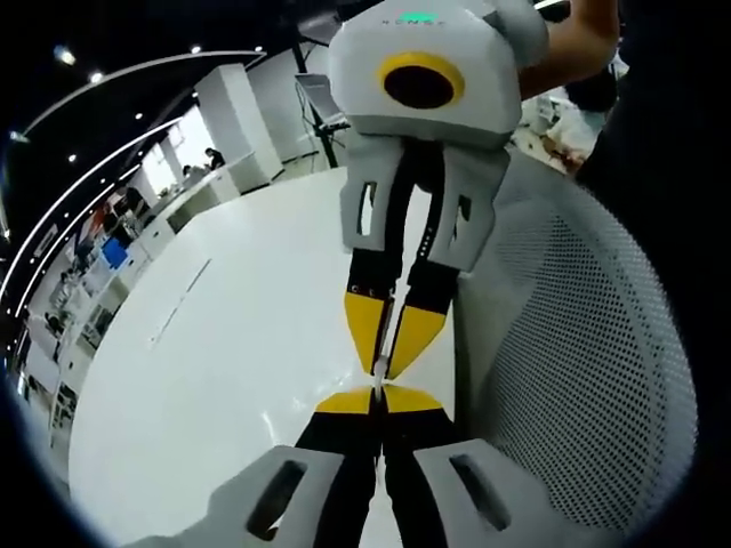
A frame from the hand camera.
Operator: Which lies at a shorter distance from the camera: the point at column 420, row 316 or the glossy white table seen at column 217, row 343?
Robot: The point at column 420, row 316
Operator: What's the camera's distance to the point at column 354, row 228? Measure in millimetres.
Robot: 123 millimetres
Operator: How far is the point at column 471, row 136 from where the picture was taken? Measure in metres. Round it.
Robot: 0.08 metres
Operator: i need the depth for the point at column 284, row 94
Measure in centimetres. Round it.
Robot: 371 centimetres
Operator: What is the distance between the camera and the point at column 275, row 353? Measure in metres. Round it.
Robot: 0.29 metres
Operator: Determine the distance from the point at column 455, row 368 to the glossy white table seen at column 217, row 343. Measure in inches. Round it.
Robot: 14 inches
